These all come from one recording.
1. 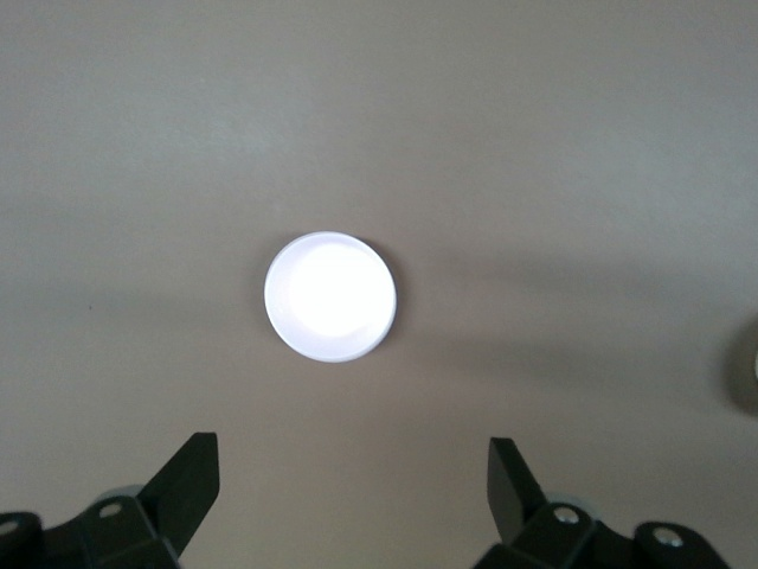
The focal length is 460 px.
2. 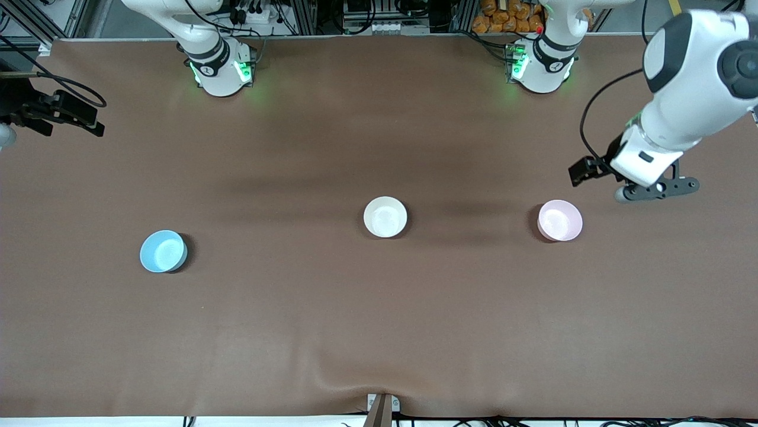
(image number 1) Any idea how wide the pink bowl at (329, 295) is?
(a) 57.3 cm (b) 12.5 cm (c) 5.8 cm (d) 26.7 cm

b

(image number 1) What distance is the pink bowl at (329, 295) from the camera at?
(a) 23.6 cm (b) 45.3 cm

b

